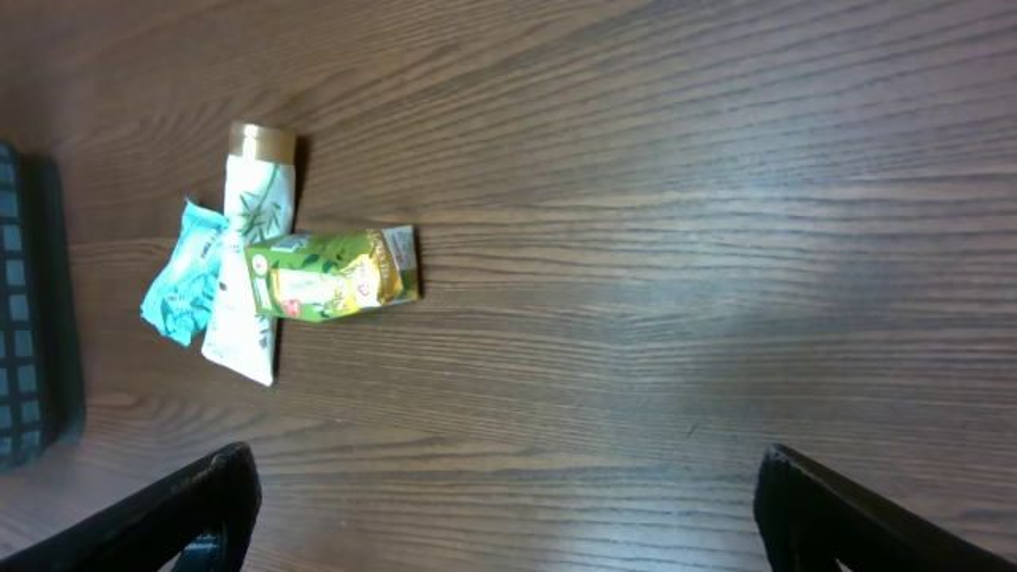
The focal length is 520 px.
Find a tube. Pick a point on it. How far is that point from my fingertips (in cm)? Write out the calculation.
Where the fingertips would meet: at (502, 472), depth ≈ 9.5 cm
Tube: at (239, 347), depth ≈ 43.6 cm
Forward = object depth − fingertip depth = 43.6 − 9.5 = 34.1 cm
Right of the fingertips ≈ -22.5 cm
Down from the fingertips ≈ 1.9 cm
Straight-line distance = √(forward² + right² + down²) = √(34.1² + (-22.5)² + 1.9²) = 40.9 cm
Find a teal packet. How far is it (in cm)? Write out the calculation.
Location: (181, 293)
Edges: (164, 336), (219, 213)
Apparent size = √((219 − 164)² + (336 − 213)²) = 135 px
Actual size ≈ 11.9 cm
Distance = focal length × actual size ÷ apparent size = 520 × 11.9 ÷ 135 = 45.8 cm
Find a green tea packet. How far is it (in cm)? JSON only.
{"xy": [326, 277], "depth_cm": 35.7}
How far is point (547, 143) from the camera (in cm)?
33.9
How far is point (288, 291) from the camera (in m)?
0.375
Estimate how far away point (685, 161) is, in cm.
30.3
